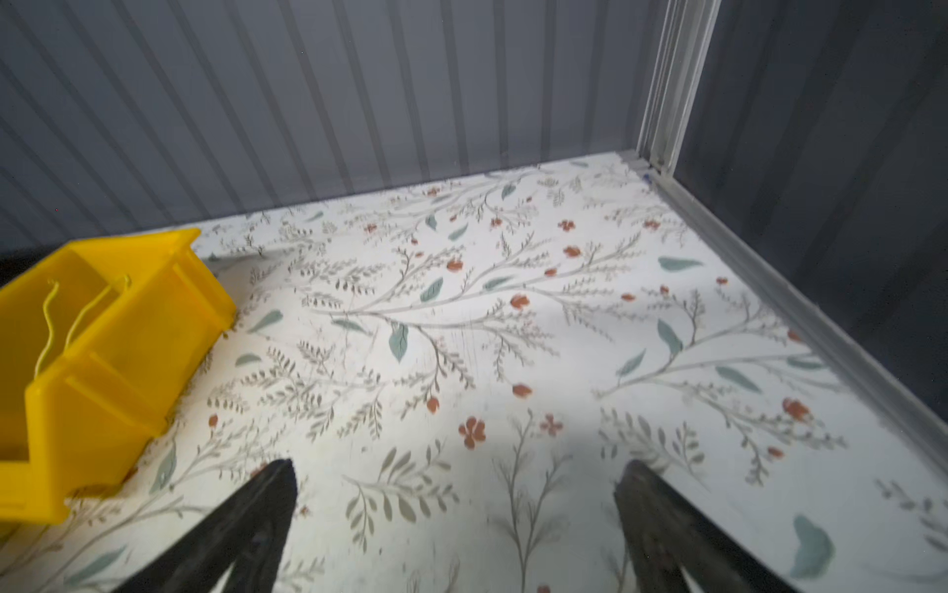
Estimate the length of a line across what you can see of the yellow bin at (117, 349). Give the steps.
Actual size ≈ 18.0 cm
Edges: (118, 237), (118, 489)
Size in the image = 489 - 237 = 252 px
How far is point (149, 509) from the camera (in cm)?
19.2
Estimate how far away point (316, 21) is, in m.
0.36
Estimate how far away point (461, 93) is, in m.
0.41
